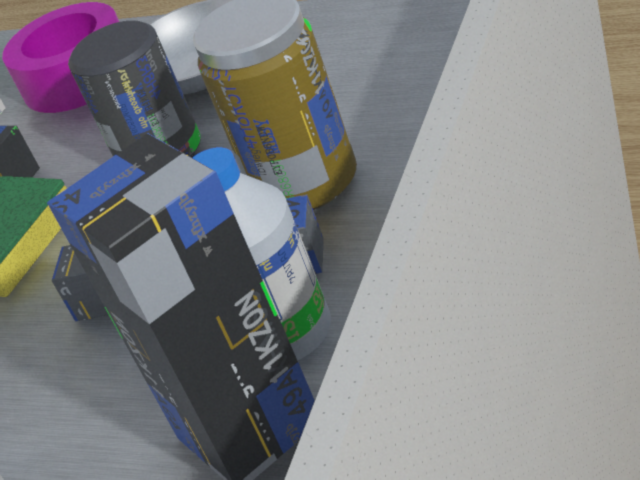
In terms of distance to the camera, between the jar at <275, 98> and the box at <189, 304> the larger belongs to the jar.
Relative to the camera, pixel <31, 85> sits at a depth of 1103 millimetres.
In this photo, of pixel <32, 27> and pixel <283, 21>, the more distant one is pixel <32, 27>.
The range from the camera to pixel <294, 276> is 746 millimetres.
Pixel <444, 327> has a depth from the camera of 660 millimetres.
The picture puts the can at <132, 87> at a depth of 930 millimetres.
